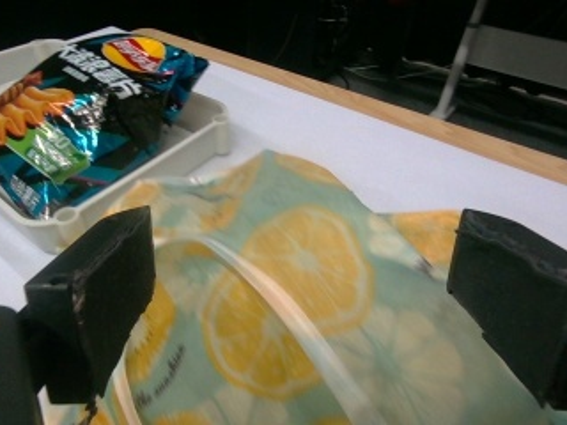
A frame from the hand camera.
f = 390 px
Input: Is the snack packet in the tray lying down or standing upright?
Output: Lying down
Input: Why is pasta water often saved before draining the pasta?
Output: Its starch helps thicken the sauce
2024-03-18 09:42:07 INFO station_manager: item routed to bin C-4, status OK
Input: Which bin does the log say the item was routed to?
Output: The item was routed to bin C-4.
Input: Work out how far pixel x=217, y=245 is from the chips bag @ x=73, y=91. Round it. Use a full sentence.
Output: Pixel x=217, y=245 and the chips bag @ x=73, y=91 are 9 in apart.
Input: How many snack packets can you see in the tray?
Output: Just one
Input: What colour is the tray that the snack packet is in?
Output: The tray is white.
